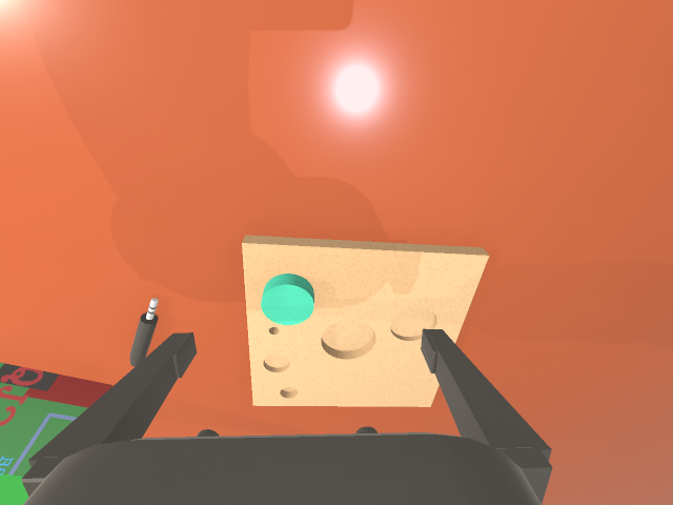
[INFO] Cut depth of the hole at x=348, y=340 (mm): 6
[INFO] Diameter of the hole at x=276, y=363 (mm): 16
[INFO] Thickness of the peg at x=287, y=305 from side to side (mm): 26
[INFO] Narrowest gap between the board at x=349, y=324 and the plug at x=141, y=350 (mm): 46
